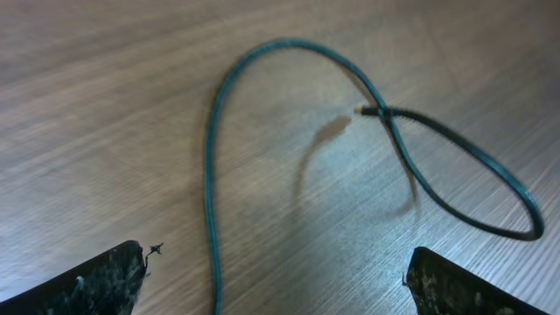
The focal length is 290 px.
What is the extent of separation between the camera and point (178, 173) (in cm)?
17.4

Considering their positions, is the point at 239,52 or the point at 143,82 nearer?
the point at 143,82

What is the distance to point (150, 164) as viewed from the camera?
16.9 cm

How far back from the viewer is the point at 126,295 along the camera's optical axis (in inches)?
3.36

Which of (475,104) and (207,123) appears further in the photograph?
(475,104)

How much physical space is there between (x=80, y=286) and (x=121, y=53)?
155 millimetres

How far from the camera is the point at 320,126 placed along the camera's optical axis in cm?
21.9

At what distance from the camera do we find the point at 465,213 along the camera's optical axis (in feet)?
0.845

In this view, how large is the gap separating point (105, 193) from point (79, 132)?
0.038 m

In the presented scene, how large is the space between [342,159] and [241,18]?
13.1 centimetres

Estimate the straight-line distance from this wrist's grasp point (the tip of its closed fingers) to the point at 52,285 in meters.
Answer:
0.060

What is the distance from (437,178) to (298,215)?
0.466 feet

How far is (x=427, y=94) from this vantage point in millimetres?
271

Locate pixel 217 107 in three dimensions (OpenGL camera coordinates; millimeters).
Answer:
(-42, 34, -191)

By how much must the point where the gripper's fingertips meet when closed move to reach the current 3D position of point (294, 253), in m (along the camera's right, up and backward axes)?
(0.010, -0.030, -0.096)

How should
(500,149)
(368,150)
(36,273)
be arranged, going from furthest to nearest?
(500,149) > (368,150) > (36,273)

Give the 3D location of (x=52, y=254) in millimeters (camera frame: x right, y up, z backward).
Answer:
(-117, -49, -144)

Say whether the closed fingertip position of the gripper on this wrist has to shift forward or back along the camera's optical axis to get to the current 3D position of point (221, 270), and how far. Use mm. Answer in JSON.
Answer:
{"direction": "forward", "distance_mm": 76}

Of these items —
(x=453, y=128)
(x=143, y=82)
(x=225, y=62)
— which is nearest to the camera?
(x=143, y=82)

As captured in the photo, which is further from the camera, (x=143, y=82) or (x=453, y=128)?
(x=453, y=128)

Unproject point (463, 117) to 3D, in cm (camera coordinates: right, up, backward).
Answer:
(18.4, 4.1, -28.3)

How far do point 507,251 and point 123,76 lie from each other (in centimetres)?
35.6

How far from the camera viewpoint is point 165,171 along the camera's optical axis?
0.563 feet

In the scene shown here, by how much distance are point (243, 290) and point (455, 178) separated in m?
0.215

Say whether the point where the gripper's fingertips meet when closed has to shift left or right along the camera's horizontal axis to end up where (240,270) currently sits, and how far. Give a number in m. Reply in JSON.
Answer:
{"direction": "left", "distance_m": 0.024}

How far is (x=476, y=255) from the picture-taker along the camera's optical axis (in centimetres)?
25.2

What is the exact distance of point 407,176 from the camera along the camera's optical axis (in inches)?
9.48
